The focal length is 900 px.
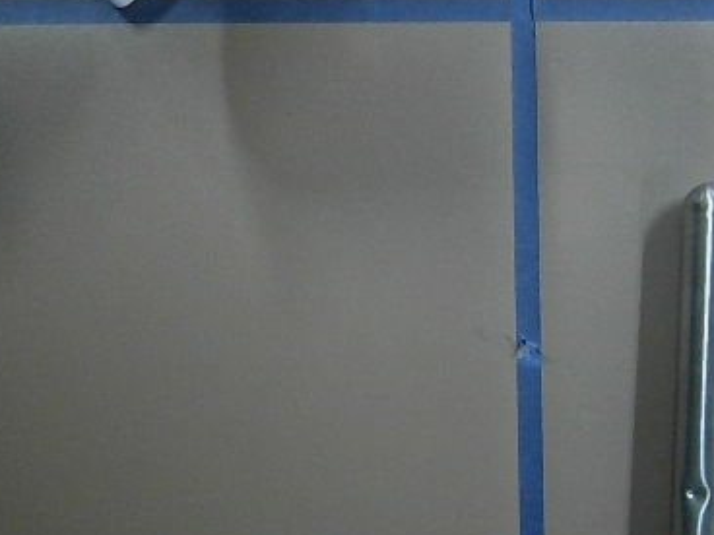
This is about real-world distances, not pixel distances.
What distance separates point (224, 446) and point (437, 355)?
0.293 ft

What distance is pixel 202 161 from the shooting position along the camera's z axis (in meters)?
0.350

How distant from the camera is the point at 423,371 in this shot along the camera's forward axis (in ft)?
1.154

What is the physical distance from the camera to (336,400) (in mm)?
353

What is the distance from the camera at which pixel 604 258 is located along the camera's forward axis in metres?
0.348

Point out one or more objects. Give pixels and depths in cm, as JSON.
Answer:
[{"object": "steel muddler", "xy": [709, 444], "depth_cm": 33.9}]

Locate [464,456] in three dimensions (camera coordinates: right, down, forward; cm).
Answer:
(4.2, 7.4, 35.3)

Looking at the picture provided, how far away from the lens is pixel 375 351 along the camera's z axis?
352mm

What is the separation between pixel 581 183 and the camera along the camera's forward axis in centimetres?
34.7

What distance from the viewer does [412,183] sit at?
349 millimetres

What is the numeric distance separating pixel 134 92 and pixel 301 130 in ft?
0.211

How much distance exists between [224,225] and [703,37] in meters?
0.201

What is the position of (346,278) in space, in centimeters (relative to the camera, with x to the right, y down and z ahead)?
(-0.4, 0.4, 35.1)

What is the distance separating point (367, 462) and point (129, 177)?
5.61 inches

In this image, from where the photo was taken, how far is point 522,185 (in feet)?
1.140
